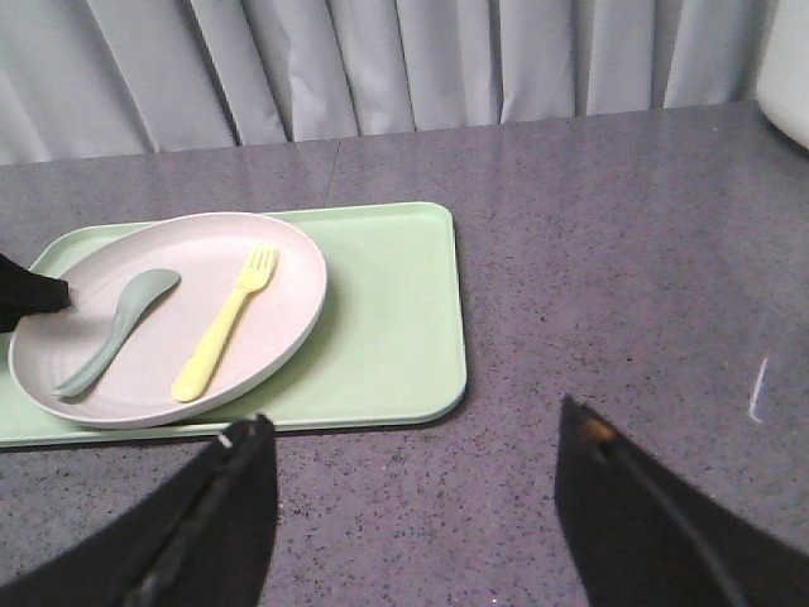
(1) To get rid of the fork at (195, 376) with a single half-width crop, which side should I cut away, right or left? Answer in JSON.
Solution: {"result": "left"}
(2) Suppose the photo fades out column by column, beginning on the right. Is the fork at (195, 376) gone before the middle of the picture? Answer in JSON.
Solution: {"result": "no"}
